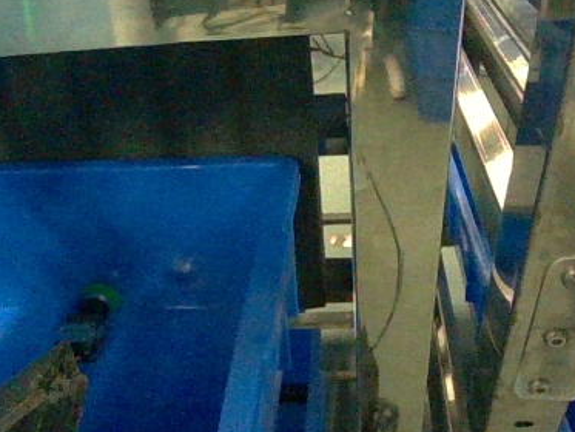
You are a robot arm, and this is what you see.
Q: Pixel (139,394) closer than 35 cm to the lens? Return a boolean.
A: false
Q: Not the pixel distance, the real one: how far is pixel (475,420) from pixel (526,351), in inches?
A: approx. 4.6 in
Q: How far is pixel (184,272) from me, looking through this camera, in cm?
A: approx. 60.0 cm
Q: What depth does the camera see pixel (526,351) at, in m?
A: approx. 0.353 m
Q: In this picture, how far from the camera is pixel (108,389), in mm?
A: approx. 550 mm
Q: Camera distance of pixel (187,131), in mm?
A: approx. 538 mm
